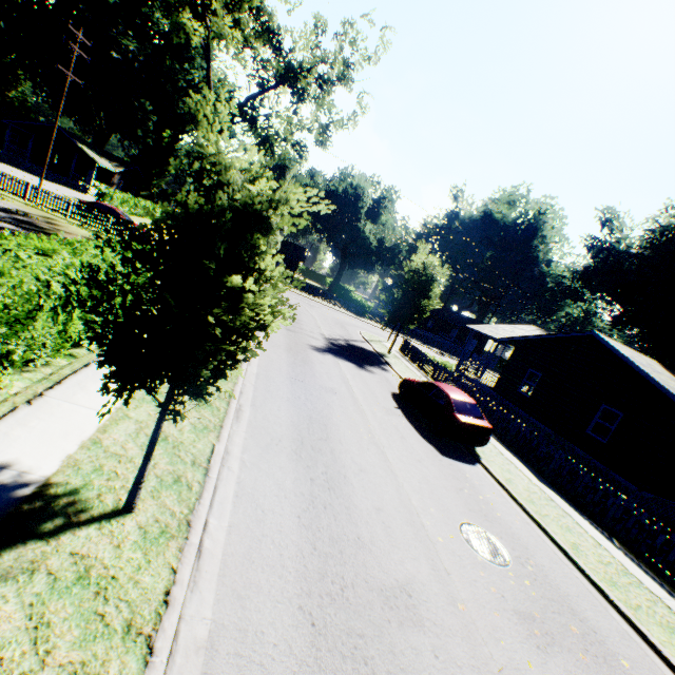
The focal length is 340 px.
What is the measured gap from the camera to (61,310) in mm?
6598

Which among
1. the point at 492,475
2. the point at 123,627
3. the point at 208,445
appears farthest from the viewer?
the point at 492,475

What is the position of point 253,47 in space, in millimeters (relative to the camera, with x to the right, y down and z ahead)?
(-5935, -20494, 23891)

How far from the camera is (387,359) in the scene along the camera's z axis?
77.0ft

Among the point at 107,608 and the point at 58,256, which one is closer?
the point at 107,608

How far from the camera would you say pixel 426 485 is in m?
8.81

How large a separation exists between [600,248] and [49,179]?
66.3 m

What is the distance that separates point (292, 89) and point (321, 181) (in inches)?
1679

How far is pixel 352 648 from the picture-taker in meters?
4.13

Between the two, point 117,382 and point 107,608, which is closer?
point 107,608

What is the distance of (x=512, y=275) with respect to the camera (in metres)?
72.2

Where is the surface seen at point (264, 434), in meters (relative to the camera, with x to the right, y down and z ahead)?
(-1.71, 2.26, 7.89)

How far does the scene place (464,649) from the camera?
4762mm

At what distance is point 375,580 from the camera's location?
5.24 meters

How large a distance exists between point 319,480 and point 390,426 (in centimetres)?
519

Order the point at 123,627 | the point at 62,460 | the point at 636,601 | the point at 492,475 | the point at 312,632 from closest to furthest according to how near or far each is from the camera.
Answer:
the point at 123,627 < the point at 312,632 < the point at 62,460 < the point at 636,601 < the point at 492,475

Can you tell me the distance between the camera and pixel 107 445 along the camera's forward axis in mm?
5387

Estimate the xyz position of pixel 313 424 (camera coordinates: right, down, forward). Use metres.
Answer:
(-0.66, 2.43, 9.41)

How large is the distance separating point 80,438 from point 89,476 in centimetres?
89

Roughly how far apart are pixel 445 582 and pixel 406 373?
15842 mm

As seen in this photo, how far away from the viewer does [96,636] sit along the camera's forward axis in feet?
10.3

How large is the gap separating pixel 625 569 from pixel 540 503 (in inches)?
90.0
